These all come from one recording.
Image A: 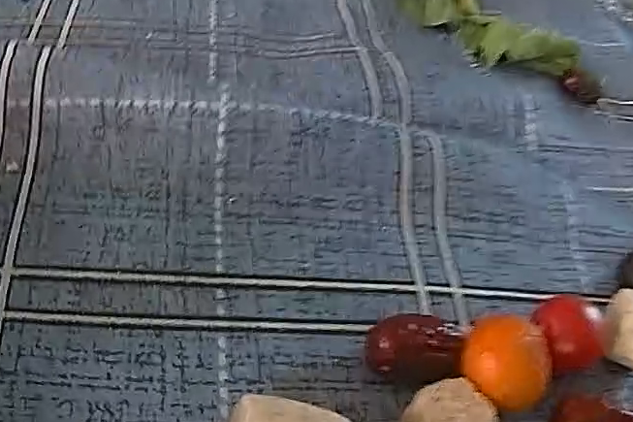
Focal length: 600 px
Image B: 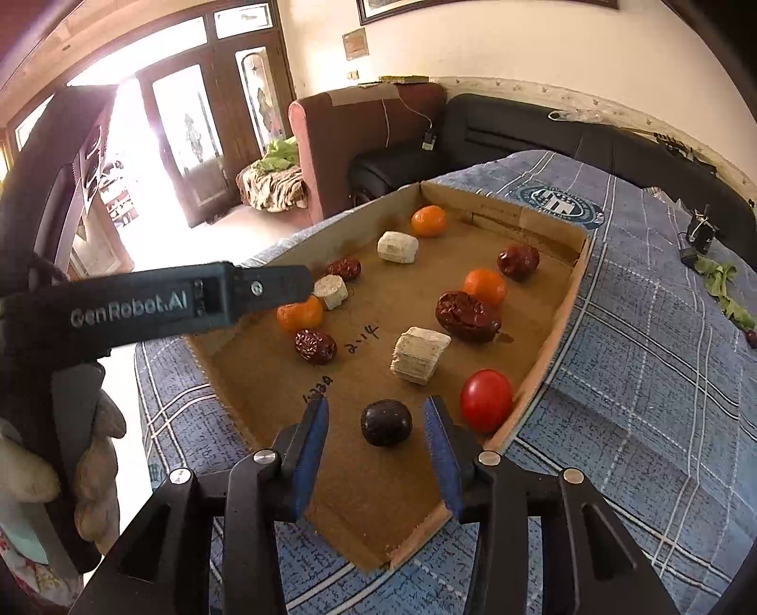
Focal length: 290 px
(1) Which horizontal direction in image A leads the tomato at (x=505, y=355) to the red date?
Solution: Left
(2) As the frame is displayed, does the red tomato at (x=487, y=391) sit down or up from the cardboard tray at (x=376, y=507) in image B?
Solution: Up
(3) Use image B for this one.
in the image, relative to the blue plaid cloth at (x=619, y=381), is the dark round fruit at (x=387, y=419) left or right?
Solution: Left
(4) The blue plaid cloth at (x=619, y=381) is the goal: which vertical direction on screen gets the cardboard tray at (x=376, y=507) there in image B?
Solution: Up
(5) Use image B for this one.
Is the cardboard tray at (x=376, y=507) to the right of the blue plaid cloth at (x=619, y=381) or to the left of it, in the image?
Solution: Left
